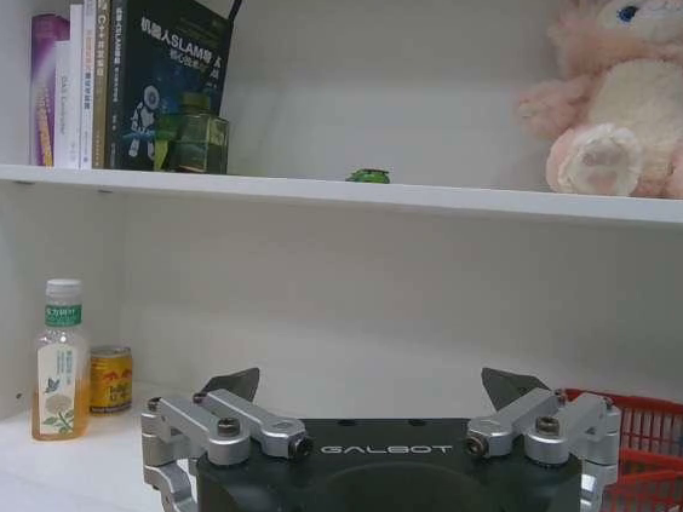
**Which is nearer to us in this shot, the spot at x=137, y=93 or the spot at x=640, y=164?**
spot at x=640, y=164

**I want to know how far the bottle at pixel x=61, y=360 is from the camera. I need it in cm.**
59.0

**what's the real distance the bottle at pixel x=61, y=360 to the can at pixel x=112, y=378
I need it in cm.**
9.6

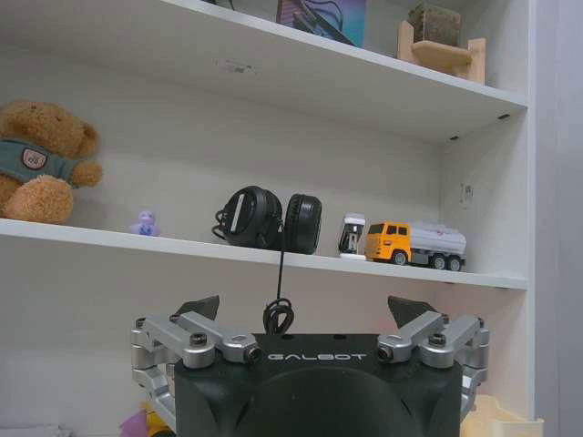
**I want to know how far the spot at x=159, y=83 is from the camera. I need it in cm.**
70.8

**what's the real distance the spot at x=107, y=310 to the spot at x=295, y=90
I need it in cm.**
54.6

